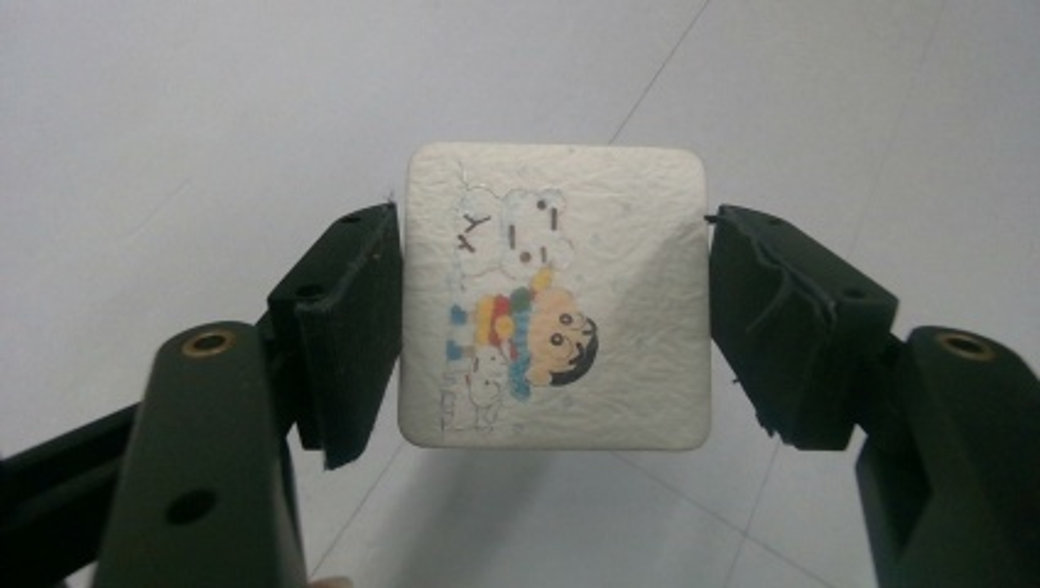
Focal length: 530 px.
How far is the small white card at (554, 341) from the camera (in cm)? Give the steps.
Physical size: about 5.2 cm
Edge pixels: (553, 448), (557, 146)
Size in pixels = sqrt((557 - 553)^2 + (448 - 146)^2) = 302 px
Depth = focal length * physical size / size in pixels = 530 * 5.2 / 302 = 9.1 cm
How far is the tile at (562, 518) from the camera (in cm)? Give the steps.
Physical size: about 9.5 cm
Edge pixels: (360, 515), (718, 521)
Size in pixels = sqrt((718 - 360)^2 + (521 - 515)^2) = 358 px
Depth = focal length * physical size / size in pixels = 530 * 9.5 / 358 = 14.1 cm
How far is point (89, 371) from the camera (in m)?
0.15
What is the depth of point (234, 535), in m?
0.05
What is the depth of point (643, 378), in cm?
9.0
